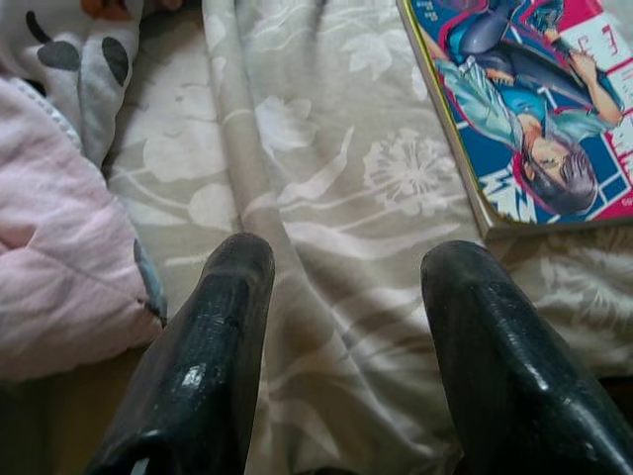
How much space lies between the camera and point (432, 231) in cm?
22.0

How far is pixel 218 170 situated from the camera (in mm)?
220

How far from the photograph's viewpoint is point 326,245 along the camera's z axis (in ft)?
0.69

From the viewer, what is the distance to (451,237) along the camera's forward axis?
21.9 cm

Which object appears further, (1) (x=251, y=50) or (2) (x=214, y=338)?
(1) (x=251, y=50)

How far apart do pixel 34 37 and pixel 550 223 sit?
27.9 centimetres

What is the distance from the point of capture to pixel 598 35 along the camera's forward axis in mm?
281

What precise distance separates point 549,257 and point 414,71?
14.5 cm

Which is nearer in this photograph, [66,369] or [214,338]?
[214,338]

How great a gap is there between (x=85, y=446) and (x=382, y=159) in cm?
20.7

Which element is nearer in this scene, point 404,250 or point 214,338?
point 214,338

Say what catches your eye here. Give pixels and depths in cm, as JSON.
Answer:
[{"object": "book", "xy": [524, 108], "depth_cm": 25.0}]

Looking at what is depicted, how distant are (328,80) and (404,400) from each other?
19.7 centimetres

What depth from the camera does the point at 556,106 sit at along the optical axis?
25.3cm

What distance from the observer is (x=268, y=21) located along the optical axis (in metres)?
0.27

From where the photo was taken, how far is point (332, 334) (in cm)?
19.3

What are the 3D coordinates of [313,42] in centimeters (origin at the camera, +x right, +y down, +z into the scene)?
(-0.4, -13.2, 27.1)

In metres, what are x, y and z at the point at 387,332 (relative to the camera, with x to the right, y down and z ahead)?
(0.034, 0.048, 0.202)
